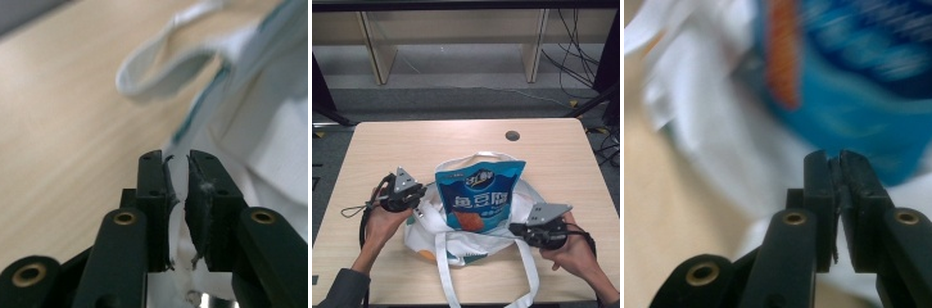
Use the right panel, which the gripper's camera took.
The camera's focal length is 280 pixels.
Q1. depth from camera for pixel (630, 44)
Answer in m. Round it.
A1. 0.25 m

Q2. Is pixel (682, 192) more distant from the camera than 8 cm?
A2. yep

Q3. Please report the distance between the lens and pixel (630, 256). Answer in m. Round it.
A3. 0.17 m

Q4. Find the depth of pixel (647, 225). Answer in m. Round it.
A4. 0.18 m

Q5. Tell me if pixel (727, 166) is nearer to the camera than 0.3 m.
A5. yep

